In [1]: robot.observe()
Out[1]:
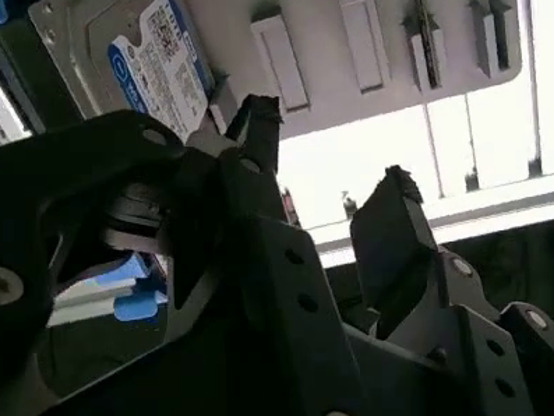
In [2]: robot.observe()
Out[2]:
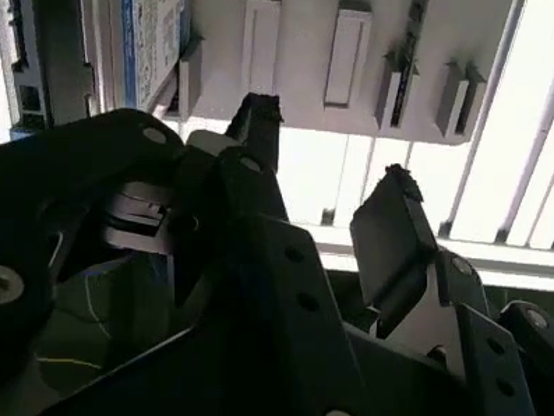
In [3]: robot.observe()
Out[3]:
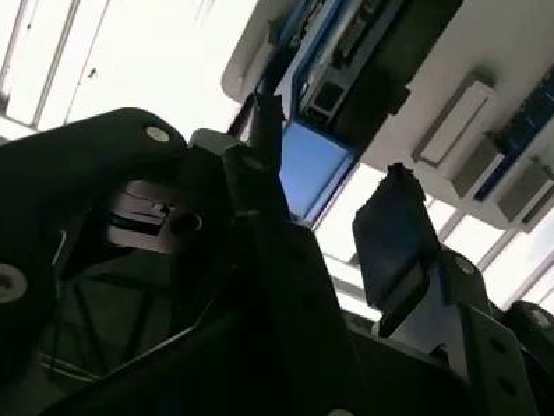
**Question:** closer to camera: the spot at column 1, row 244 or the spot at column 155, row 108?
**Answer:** The spot at column 1, row 244

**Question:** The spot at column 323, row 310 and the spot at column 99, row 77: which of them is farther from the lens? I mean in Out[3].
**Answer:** The spot at column 99, row 77

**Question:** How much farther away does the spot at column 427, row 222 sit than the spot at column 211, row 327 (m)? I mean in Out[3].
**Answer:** About 0.051m

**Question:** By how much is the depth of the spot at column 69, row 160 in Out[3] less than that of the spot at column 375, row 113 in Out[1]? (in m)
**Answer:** 0.232m

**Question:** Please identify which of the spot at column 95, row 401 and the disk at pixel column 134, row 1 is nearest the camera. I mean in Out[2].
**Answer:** The spot at column 95, row 401

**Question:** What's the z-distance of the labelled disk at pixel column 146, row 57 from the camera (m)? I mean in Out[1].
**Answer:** About 0.222m

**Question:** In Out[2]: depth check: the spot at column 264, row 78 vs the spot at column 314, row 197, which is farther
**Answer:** The spot at column 314, row 197

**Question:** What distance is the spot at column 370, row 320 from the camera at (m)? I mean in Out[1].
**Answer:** About 0.123m

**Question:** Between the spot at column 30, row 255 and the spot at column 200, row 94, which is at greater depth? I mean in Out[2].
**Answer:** The spot at column 200, row 94

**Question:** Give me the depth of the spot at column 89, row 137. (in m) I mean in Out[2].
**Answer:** About 0.100m

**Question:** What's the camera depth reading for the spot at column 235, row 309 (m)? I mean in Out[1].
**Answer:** About 0.085m

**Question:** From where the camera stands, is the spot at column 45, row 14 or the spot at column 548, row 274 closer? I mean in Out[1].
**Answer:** The spot at column 45, row 14

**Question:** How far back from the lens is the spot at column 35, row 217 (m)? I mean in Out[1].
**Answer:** About 0.076m

